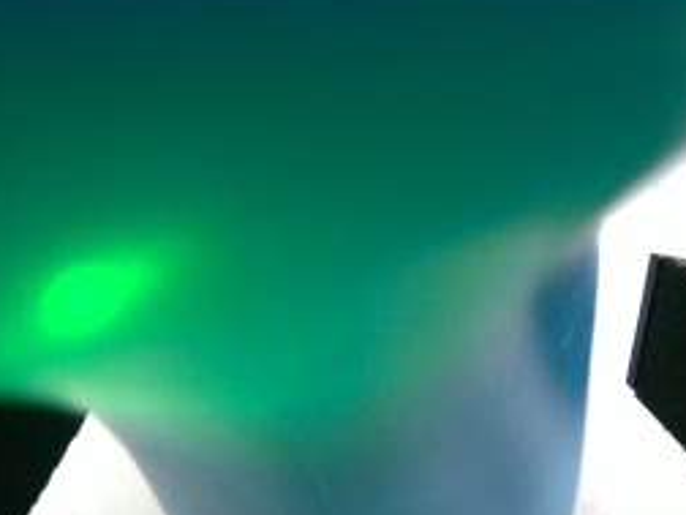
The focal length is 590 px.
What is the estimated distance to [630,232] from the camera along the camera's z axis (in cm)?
18.3

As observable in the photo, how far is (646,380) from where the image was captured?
9.4 cm

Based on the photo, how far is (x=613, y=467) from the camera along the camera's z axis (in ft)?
0.45

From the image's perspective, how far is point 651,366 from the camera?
0.09m

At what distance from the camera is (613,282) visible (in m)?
0.17

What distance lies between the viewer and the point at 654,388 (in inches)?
3.63

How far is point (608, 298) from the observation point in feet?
0.56

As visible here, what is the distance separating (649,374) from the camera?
94 millimetres

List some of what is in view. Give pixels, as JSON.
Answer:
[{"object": "bottle", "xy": [268, 192]}]
